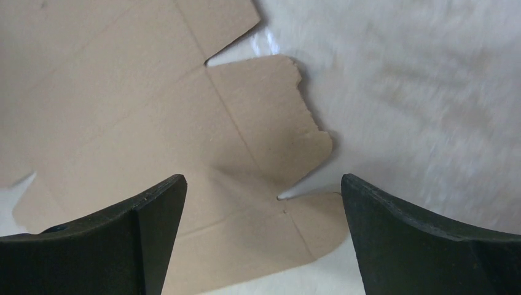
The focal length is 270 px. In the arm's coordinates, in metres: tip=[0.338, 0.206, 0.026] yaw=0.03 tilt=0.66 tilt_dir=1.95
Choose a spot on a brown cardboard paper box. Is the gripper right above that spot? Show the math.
Brown cardboard paper box: at (121, 117)
Spot straight below the gripper: (269, 170)
Gap right in the picture ≈ -0.099 m
Gap up in the picture ≈ 0.029 m
Picture right, in the arm's axes = (cos(yaw), sin(yaw)) = (cos(0.03), sin(0.03)) = (1.000, 0.030)
Picture up, in the arm's axes = (-sin(yaw), cos(yaw)) = (-0.030, 1.000)
Move = gap right × picture right + gap up × picture up = -0.099 × (1.000, 0.030) + 0.029 × (-0.030, 1.000) = (-0.100, 0.026) m
Goal = tip + move = (0.338, 0.206) + (-0.100, 0.026) = (0.238, 0.232) m
Length of the move = √((-0.100)² + 0.026²) = 0.103 m
Lined up (within 0.02 m)? 0.103 ≥ 0.02, so no
